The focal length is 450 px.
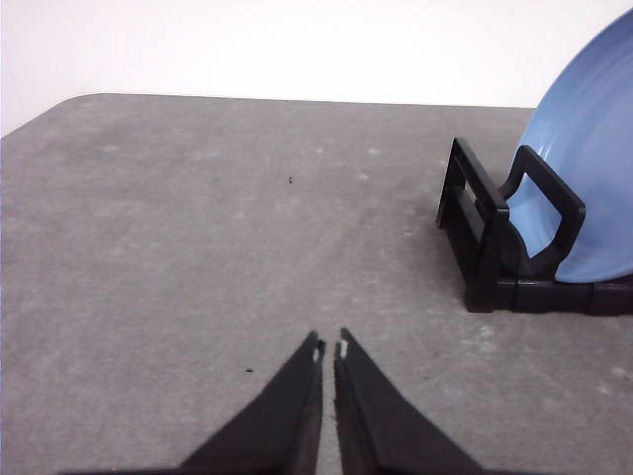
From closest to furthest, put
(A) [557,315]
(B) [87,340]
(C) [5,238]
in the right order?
(B) [87,340]
(A) [557,315]
(C) [5,238]

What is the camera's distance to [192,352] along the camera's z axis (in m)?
0.267

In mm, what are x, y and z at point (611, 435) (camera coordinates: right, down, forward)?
(145, 102, 231)

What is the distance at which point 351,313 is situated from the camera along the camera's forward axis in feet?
0.986

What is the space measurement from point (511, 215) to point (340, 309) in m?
0.173

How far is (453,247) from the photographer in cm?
37.0

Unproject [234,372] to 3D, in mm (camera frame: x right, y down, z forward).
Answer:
(-54, 77, 256)

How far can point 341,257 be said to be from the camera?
355mm

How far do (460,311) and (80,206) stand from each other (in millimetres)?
338

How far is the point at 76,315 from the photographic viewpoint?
290mm

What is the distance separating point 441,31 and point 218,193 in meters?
0.428

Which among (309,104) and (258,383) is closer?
(258,383)

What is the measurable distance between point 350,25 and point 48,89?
1.570 feet

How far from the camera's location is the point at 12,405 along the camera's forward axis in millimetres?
232

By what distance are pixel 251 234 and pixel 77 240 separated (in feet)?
0.448

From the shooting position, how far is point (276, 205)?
423mm

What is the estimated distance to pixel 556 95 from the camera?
0.382m

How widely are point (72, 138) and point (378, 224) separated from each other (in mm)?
395

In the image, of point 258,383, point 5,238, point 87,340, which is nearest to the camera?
point 258,383

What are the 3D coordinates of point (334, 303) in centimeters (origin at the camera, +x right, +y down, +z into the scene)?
(0.4, 4.6, 30.9)

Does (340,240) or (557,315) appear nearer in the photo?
(557,315)

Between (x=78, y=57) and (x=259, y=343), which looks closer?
(x=259, y=343)

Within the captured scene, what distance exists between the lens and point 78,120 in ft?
1.968
